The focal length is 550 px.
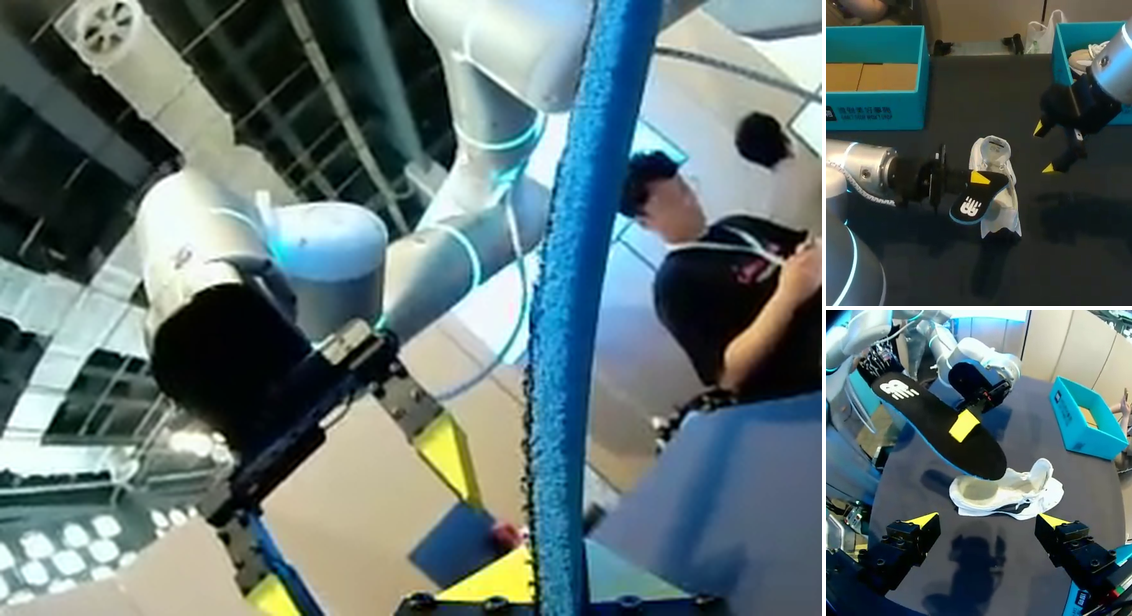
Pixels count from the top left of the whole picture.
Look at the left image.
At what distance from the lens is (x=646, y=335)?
1919 mm

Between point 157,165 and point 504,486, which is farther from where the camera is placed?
point 157,165

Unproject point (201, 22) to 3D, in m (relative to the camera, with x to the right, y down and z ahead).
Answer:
(-1.901, -2.317, 3.857)

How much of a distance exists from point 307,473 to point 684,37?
2940mm

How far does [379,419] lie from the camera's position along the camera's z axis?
8.247 ft

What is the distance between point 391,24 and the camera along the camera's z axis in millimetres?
4898

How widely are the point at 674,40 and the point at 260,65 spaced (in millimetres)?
3637

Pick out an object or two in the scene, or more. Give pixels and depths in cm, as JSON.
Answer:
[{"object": "insole", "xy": [579, 270], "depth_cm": 6.8}]

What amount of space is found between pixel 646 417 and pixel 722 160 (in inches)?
46.37

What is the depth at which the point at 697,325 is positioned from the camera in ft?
3.990

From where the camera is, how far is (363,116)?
578.4cm

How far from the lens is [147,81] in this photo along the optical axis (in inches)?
142.93

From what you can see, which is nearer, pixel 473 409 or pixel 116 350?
pixel 473 409

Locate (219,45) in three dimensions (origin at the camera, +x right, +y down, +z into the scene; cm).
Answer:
(-178.3, -220.4, 410.5)

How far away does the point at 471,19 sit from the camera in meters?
0.374

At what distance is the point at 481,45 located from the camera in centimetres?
38.1

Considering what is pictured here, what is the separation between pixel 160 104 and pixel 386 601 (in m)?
3.860

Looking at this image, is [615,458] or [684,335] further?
[615,458]
